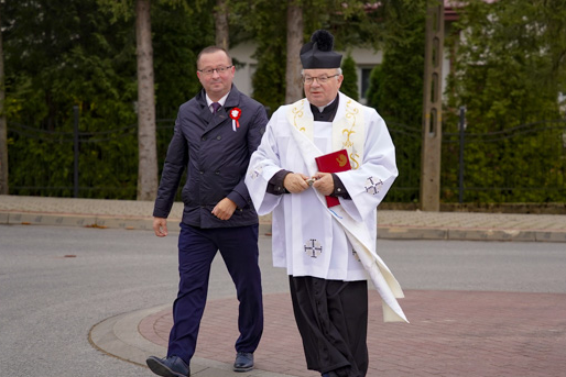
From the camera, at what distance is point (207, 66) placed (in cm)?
645

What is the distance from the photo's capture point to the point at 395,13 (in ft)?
62.6

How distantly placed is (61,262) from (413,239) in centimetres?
532

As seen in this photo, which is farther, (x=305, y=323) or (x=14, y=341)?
(x=14, y=341)

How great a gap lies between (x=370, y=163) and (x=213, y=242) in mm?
1157

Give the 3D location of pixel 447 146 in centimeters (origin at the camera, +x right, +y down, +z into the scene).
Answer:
(282, -72, 1962)

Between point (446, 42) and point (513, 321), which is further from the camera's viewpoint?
point (446, 42)

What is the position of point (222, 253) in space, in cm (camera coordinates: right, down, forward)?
(-34, 37, 657)

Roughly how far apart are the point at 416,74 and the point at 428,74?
658 centimetres

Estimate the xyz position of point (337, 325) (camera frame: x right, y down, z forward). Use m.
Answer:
(0.27, 0.69, 5.73)

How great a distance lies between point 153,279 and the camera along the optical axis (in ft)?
34.1

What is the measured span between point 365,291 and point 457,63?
1674cm

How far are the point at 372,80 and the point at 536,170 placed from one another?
11121 millimetres

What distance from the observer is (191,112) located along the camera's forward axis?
6523 mm

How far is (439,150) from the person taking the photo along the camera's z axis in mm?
18151

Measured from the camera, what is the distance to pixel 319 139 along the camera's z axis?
583cm

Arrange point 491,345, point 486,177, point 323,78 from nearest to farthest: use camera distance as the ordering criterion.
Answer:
point 323,78 < point 491,345 < point 486,177

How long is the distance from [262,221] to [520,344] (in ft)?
30.4

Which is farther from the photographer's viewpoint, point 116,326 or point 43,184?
point 43,184

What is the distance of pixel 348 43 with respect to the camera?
21.1 meters

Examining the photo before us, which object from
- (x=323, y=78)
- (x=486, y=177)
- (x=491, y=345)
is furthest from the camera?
(x=486, y=177)

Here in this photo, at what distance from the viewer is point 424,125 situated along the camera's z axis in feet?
59.3

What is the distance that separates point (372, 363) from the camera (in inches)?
270
